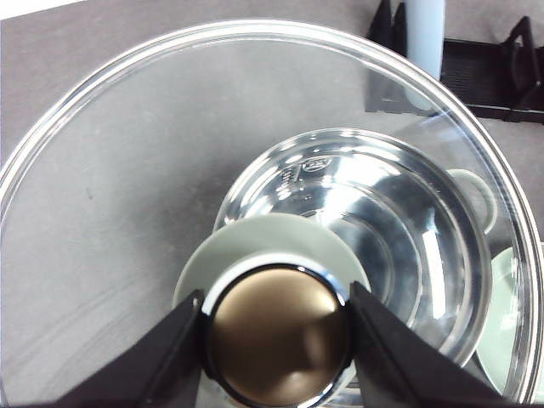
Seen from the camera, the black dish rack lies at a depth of 549 mm.
